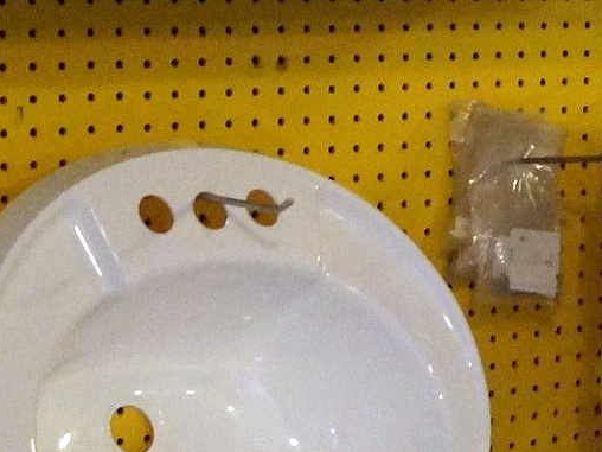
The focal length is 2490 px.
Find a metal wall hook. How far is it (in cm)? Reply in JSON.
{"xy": [565, 159], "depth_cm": 231.0}
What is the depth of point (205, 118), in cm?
217.0
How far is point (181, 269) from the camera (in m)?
2.044
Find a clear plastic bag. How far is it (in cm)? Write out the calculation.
Location: (504, 202)
Edge pixels: (495, 108), (512, 295)
Size in pixels = sqrt((512 - 495)^2 + (295 - 108)^2) = 188 px
Actual size ≈ 17.4 cm
Distance = focal length * actual size / size in pixels = 2490 * 17.4 / 188 = 230.5 cm
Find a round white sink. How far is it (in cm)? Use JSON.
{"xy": [216, 405], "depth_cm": 211.4}
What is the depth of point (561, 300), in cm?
239.4
